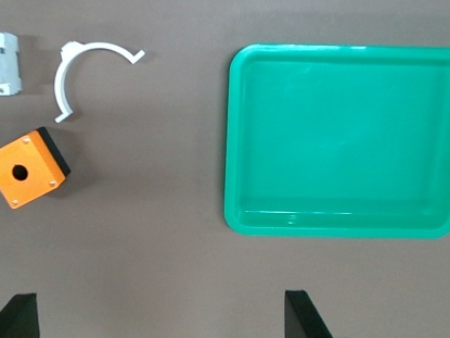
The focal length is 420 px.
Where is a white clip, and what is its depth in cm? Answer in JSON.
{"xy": [72, 49], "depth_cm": 54.8}
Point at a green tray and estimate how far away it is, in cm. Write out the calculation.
Pixel: (351, 138)
Endpoints: (352, 237), (357, 46)
Size in pixels = sqrt((357 - 352)^2 + (237 - 46)^2) = 191 px
Physical size ≈ 26.1 cm
Distance = focal length * physical size / size in pixels = 420 * 26.1 / 191 = 57.4 cm
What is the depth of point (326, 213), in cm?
60.5
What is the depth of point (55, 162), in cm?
56.5
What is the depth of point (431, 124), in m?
0.576
